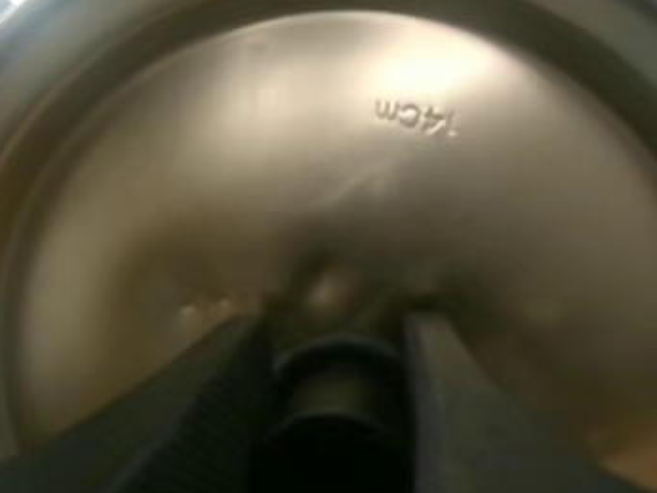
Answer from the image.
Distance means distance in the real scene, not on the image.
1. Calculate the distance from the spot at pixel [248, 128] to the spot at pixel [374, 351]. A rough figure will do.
5 centimetres
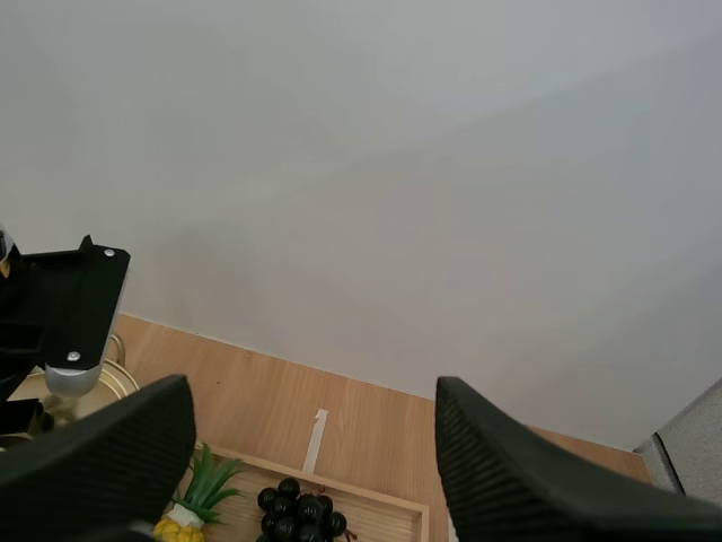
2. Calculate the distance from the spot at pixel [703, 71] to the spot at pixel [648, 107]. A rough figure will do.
4 centimetres
